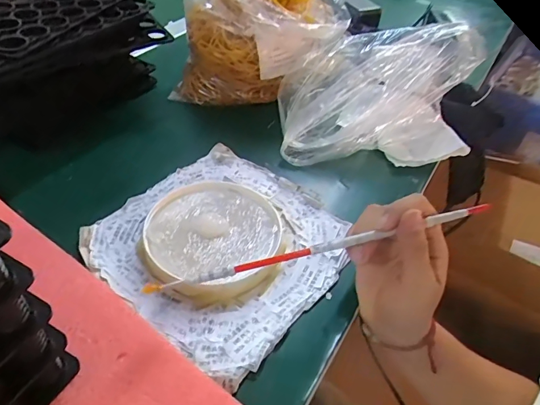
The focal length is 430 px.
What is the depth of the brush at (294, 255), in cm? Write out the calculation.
Opposite edges: (141, 291), (489, 207)
Actual size across the line of sight: about 25.1 cm
Size in pixels = sqrt((489 - 141)^2 + (291 - 207)^2) = 358 px
Distance = focal length * actual size / size in pixels = 430 * 25.1 / 358 = 30.1 cm
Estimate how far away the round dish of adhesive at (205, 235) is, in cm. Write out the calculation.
Opposite edges: (140, 244), (287, 244)
Actual size across the line of sight: about 13.0 cm
Size in pixels = 287 - 140 = 147 px
Distance = focal length * actual size / size in pixels = 430 * 13.0 / 147 = 38.0 cm
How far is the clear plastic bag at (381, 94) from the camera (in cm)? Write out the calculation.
Opposite edges: (283, 78), (465, 78)
Actual size across the line of sight: about 21.1 cm
Size in pixels = 465 - 283 = 182 px
Distance = focal length * actual size / size in pixels = 430 * 21.1 / 182 = 49.9 cm
